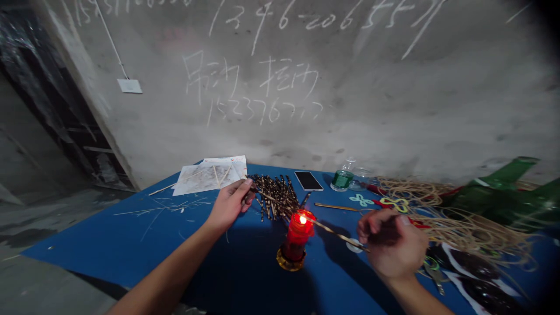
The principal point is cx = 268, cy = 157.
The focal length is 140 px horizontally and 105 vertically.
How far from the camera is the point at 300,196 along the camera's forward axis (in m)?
0.482

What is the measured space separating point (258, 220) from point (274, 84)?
0.658 metres

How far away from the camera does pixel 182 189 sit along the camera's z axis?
490mm

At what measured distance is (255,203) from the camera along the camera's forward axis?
436 mm

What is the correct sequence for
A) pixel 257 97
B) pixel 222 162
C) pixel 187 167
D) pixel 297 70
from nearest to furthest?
pixel 297 70 → pixel 257 97 → pixel 187 167 → pixel 222 162

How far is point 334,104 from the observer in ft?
1.863

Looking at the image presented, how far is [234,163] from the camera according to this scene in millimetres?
750

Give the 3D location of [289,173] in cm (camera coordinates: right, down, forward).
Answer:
(10.5, 10.3, 67.2)

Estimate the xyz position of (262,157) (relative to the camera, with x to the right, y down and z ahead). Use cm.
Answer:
(-3.4, 0.0, 76.6)

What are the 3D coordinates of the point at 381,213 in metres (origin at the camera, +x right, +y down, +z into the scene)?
(0.162, 0.108, 0.197)

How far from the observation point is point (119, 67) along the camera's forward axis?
0.625m

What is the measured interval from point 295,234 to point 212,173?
50.3 centimetres

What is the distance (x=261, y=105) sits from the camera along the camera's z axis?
0.618 metres

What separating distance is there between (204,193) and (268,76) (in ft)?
2.120

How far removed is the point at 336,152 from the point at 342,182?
24.4cm

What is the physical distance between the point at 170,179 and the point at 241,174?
0.280 metres

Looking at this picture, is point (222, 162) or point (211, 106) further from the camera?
point (222, 162)

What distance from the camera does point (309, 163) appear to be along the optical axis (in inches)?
28.88

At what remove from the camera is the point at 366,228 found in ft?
0.677

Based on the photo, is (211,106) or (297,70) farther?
(211,106)

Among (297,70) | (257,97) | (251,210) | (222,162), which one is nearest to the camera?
(251,210)

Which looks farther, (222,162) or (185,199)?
(222,162)

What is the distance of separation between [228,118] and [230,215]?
60.5 cm
